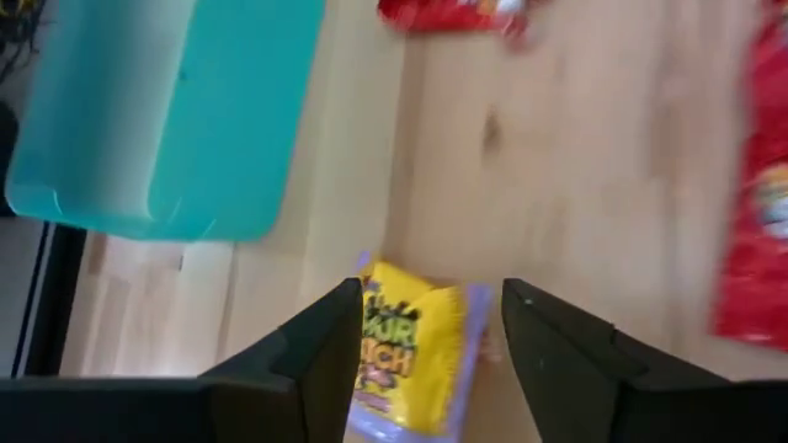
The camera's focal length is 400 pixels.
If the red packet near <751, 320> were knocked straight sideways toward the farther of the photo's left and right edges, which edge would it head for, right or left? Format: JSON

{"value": "left"}

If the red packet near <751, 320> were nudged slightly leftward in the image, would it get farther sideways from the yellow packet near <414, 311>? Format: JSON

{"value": "no"}

